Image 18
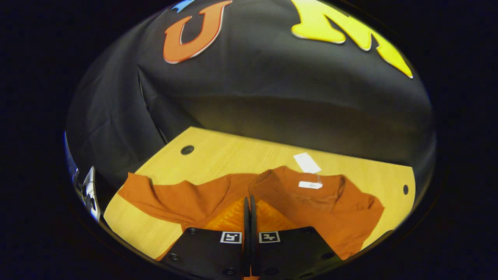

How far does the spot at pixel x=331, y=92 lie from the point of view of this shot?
21.8 cm
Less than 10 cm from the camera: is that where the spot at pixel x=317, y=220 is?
no
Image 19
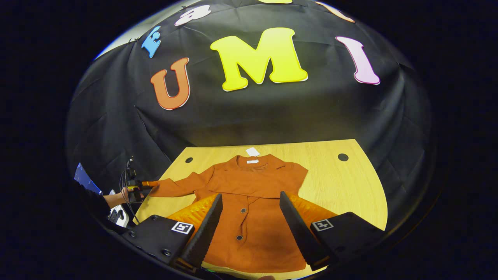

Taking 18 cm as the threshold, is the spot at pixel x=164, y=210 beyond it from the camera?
yes
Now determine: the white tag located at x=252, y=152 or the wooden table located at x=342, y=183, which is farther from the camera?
the white tag
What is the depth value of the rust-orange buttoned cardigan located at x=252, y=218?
33.5 cm
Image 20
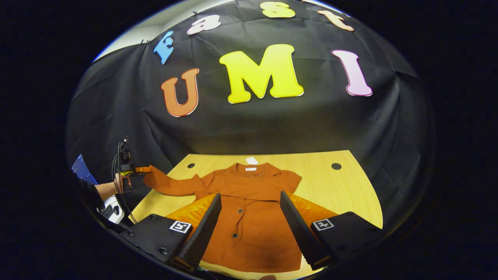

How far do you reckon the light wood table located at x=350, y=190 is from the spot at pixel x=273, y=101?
58.2 cm
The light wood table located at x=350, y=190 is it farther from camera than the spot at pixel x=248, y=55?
no
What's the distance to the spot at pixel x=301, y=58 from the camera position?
42.9 cm
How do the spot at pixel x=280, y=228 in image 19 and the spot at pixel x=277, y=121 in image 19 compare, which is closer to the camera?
the spot at pixel x=280, y=228 in image 19
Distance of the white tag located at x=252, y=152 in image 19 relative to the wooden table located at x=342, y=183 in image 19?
47.0 cm
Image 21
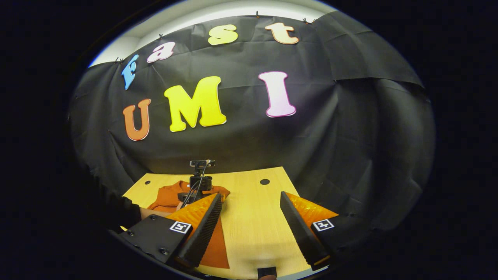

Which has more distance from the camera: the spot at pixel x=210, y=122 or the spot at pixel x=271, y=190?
the spot at pixel x=210, y=122
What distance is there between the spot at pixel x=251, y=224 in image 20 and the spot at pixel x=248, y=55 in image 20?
81.2 cm
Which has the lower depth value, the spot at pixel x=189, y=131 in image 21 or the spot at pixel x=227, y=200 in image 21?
the spot at pixel x=227, y=200 in image 21
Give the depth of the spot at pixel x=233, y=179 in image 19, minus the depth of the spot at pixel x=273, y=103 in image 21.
-16.9 cm
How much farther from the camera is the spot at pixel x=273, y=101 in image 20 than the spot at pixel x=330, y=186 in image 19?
18.7 cm
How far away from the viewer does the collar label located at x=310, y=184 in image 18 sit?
25.1 cm
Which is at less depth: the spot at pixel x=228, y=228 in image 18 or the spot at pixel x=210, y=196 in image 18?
the spot at pixel x=228, y=228 in image 18
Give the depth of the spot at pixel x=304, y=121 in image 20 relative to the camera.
57.5 cm
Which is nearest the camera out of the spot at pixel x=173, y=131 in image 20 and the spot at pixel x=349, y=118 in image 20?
the spot at pixel x=349, y=118 in image 20
